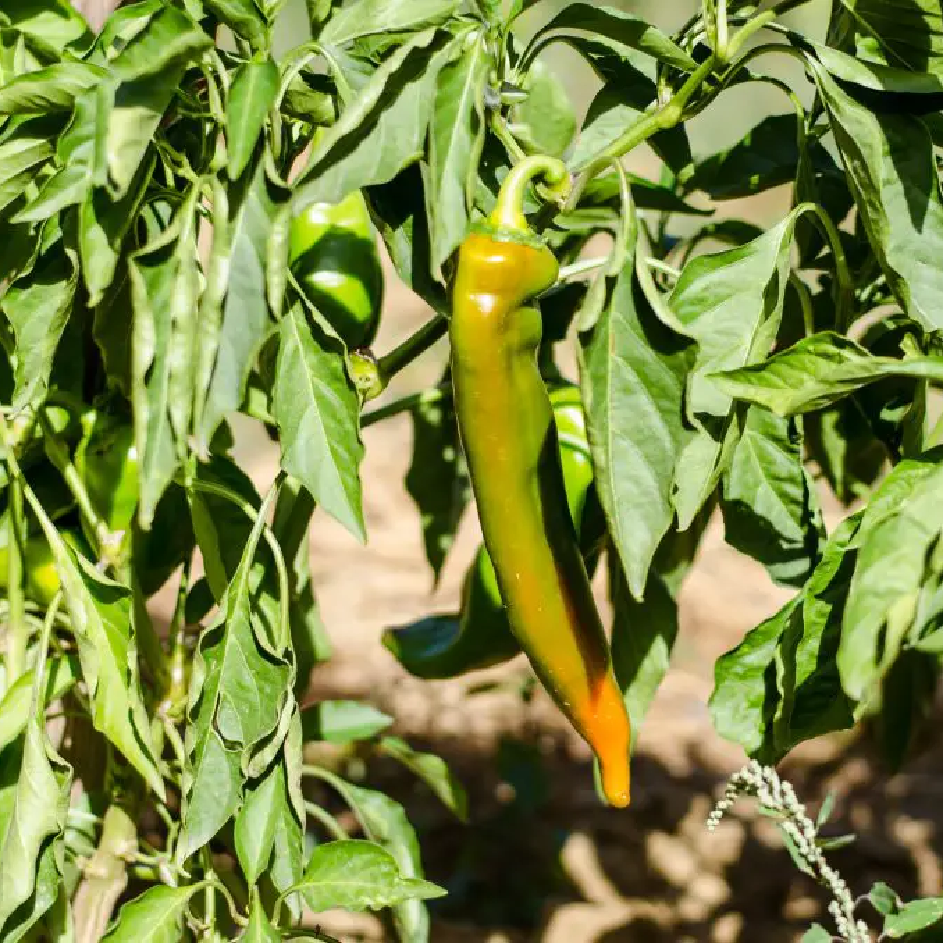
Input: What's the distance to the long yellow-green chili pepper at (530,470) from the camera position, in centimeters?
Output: 64.4 cm or so.
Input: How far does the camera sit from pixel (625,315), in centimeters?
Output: Depth: 59.8 cm.
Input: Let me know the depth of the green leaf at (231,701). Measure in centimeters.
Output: Roughly 63.6 cm.
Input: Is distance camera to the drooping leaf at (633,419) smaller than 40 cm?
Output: nope
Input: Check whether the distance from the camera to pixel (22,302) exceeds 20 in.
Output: yep
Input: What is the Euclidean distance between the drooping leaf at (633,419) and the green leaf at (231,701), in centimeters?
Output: It's about 14.4 cm.
